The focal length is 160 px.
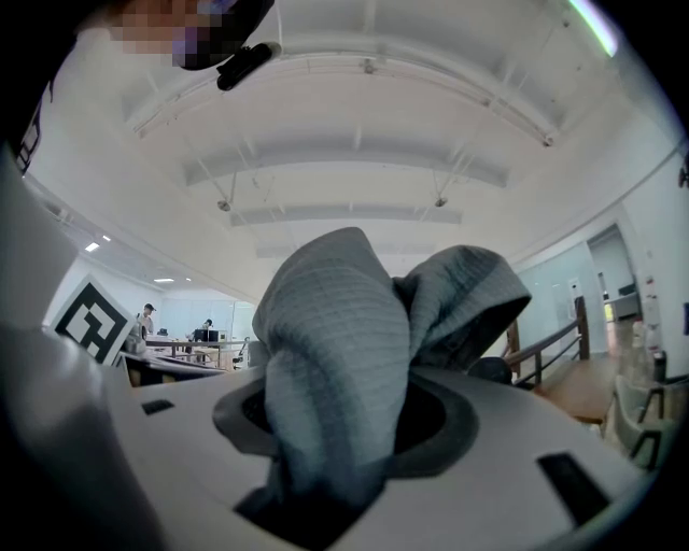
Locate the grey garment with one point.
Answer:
(339, 313)

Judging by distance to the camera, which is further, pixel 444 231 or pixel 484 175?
pixel 444 231

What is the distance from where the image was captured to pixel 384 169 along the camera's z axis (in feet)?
7.312

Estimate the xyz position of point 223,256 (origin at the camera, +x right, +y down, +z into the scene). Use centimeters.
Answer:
(-284.5, -46.7, 322.8)

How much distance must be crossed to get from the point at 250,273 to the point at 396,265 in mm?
4657

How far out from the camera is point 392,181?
2590mm

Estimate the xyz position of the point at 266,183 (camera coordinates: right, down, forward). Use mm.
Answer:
(-1373, -1613, 2411)

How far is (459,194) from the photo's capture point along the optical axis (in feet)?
8.870

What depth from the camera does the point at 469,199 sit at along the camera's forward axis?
279.9 cm

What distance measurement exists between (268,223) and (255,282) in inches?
84.29

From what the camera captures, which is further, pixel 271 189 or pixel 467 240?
pixel 467 240

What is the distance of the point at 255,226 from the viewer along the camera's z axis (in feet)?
11.305

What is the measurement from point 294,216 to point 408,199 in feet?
7.948

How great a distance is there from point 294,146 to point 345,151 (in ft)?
2.334

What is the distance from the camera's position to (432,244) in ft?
15.025

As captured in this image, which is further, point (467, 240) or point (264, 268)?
point (264, 268)

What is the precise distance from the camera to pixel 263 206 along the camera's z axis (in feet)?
9.784

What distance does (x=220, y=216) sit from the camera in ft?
9.462
